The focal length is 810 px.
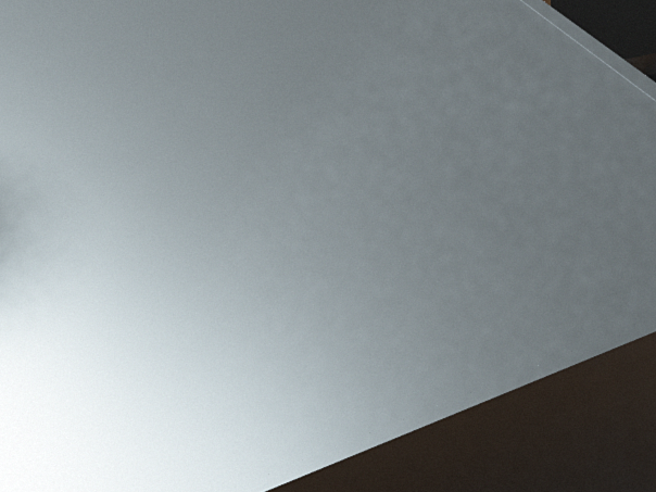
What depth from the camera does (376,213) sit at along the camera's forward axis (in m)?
0.263

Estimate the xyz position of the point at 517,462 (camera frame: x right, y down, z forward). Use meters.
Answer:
(0.058, 0.066, 0.245)

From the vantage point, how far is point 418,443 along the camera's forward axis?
20.9 cm

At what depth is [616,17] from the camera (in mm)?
566

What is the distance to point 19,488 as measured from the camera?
19.2cm

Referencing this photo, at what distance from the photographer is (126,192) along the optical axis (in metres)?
0.271

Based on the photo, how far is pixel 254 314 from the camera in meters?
0.232

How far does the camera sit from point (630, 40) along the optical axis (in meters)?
0.573

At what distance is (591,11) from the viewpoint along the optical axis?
570mm

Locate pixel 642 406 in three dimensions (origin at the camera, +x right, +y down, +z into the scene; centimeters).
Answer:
(10.1, 5.2, 25.9)

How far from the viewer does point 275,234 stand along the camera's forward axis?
0.841ft

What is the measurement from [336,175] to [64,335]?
10.5 centimetres

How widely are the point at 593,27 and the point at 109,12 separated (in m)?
0.363

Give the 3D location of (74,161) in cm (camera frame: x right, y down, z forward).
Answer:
(-8.9, -3.0, 28.3)
